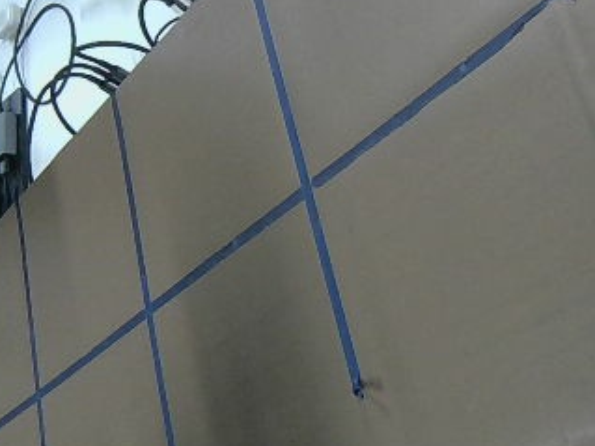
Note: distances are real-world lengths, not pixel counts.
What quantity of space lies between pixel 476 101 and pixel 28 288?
65.8cm

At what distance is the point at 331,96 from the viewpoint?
0.65m

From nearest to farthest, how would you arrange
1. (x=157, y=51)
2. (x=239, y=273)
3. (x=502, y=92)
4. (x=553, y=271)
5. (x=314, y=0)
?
1. (x=553, y=271)
2. (x=502, y=92)
3. (x=314, y=0)
4. (x=239, y=273)
5. (x=157, y=51)

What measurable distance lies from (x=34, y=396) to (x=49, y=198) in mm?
216

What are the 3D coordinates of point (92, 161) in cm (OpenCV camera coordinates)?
(-21.3, -6.5, 93.3)

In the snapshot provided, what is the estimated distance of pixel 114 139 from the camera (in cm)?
90.1

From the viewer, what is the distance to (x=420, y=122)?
22.59 inches

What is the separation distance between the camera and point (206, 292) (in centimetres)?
75.4

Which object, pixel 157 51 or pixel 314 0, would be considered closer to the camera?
pixel 314 0

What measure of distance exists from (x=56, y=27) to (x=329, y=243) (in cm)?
73.4

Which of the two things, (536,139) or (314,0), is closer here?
(536,139)

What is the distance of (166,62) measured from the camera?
0.84 meters

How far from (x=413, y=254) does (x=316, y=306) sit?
10.4cm

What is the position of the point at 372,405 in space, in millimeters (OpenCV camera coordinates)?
(51, 123, 591)

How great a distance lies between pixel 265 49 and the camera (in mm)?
715

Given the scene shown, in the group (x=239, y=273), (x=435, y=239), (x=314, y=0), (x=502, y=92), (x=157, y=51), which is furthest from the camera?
(x=157, y=51)

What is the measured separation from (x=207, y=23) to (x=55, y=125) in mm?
442

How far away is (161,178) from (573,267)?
45.2 centimetres

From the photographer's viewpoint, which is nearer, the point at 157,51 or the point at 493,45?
the point at 493,45

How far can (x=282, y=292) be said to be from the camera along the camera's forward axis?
2.209ft

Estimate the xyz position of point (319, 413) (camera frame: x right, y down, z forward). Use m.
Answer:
(0.017, 0.136, 0.630)

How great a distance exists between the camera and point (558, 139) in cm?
48.8

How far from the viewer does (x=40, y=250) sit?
101.4cm
